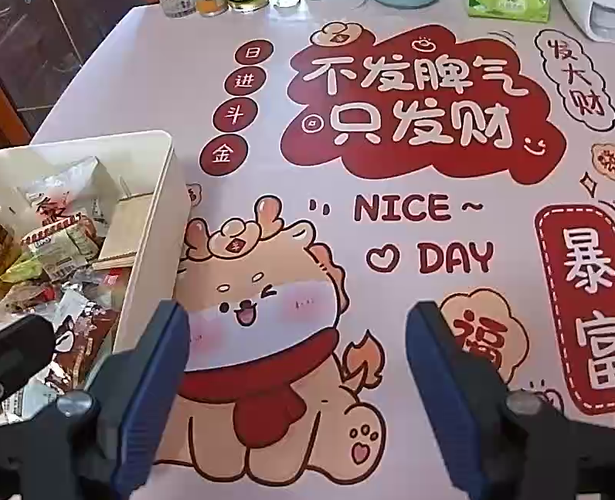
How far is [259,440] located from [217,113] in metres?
0.388

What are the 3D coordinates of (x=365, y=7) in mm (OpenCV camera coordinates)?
(92, -376, 664)

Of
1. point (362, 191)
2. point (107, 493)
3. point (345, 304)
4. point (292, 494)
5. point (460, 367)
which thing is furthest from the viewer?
point (362, 191)

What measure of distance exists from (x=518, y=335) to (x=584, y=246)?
4.62 inches

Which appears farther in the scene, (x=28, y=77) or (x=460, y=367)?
(x=28, y=77)

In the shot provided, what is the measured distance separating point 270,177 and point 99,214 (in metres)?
0.186

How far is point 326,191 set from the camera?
47.0 centimetres

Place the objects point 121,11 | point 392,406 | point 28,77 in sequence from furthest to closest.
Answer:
point 28,77 > point 121,11 > point 392,406

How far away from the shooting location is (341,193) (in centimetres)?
46.6

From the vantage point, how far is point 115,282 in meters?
0.371

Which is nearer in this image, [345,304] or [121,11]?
[345,304]

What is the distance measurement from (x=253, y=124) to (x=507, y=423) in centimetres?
50.4

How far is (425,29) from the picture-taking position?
2.002 feet

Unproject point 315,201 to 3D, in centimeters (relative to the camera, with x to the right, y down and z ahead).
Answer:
(0.8, -4.8, 46.4)

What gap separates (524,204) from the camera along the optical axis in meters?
0.430

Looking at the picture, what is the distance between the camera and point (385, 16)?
0.642m

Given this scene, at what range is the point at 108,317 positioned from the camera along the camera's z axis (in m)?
0.353

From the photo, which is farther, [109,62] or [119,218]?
[109,62]

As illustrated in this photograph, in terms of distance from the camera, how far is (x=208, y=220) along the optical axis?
466mm

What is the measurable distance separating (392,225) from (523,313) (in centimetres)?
14.7

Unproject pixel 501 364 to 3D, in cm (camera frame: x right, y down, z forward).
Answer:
(15.5, 9.6, 35.2)

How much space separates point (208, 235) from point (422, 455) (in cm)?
28.1

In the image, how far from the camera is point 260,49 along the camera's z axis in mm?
624
